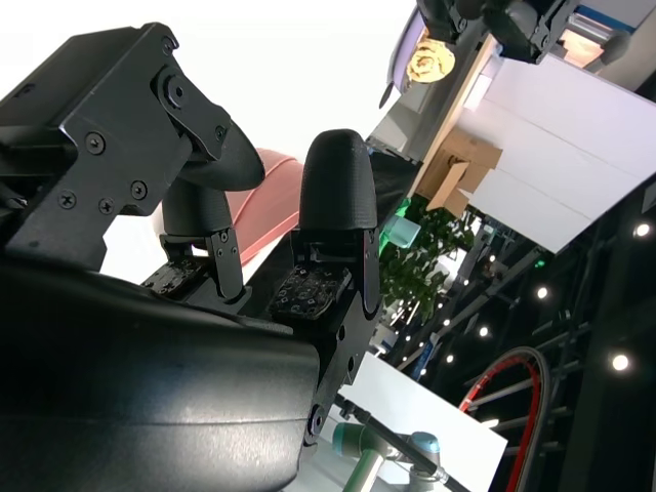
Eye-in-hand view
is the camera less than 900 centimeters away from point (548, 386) yes
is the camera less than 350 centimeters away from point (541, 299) no
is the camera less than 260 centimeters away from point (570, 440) no
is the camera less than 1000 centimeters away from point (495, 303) yes
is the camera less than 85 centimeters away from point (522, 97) no
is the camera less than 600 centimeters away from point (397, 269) yes
